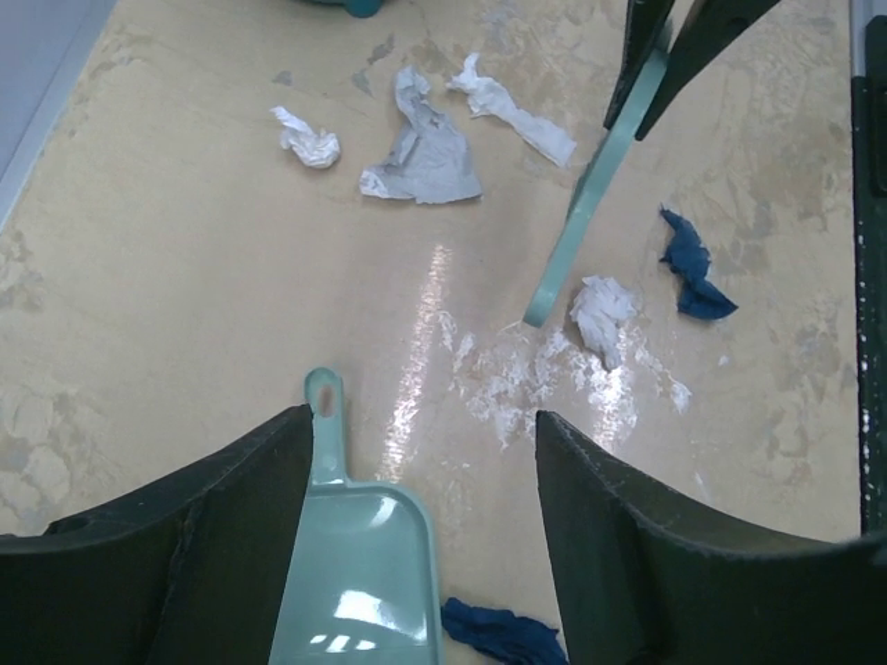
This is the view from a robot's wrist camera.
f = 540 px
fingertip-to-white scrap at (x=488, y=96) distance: 41.5 cm
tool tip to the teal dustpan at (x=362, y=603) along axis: 2.7 cm
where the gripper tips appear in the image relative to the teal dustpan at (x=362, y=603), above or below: above
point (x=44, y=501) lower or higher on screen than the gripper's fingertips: lower
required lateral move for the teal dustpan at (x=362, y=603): left
